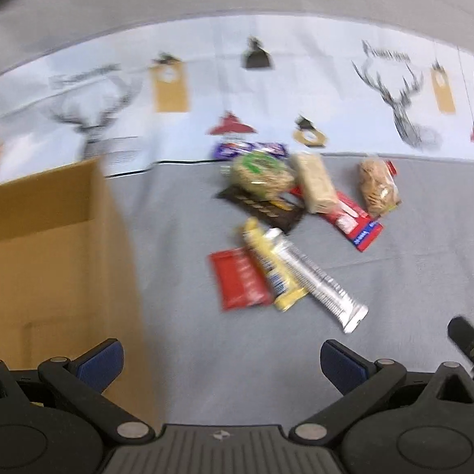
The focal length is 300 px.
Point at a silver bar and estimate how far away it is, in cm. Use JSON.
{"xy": [318, 281], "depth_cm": 35.0}
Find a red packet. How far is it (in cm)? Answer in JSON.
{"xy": [240, 277], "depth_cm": 35.8}
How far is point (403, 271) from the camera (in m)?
0.37
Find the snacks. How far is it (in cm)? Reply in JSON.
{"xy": [285, 224], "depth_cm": 38.7}
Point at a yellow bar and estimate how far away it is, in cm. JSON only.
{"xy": [273, 265], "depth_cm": 34.4}
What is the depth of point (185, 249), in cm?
38.2
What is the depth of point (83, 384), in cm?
7.7
